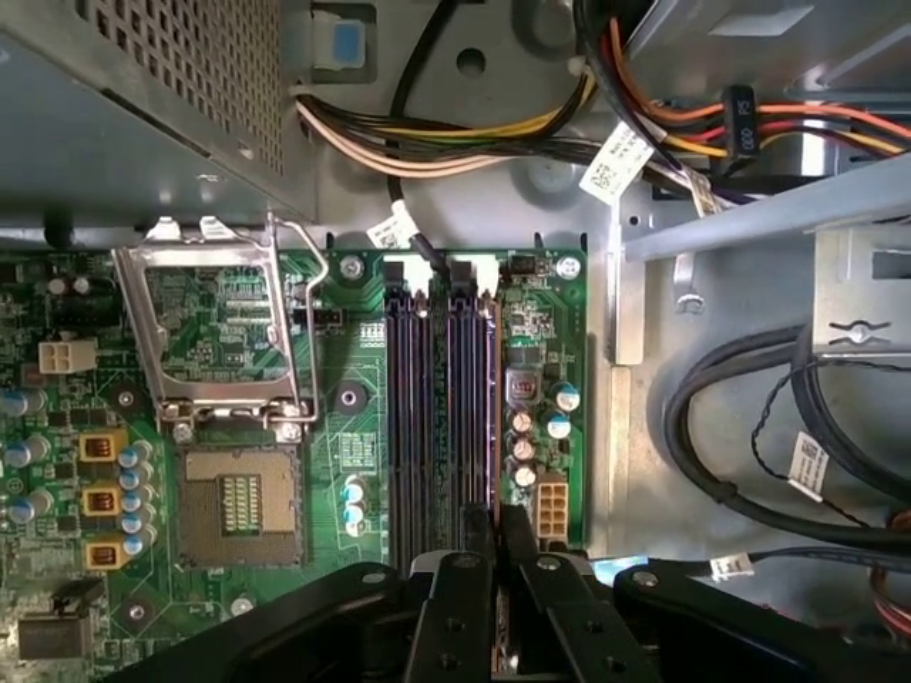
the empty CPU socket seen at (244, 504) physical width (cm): 4.0
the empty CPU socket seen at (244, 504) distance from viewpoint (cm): 19.0
